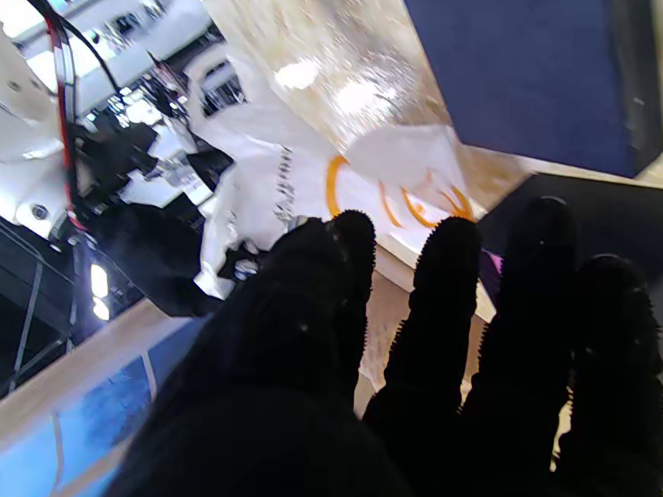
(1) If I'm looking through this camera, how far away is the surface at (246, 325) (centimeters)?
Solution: about 7.7 cm
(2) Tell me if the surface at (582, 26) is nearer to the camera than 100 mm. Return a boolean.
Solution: false
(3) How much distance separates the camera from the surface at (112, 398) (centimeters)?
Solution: about 92.1 cm
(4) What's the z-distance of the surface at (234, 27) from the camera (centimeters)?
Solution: about 70.1 cm
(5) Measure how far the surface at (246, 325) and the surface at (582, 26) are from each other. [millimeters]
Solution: about 170 mm
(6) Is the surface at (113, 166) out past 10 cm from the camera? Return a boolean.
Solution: true
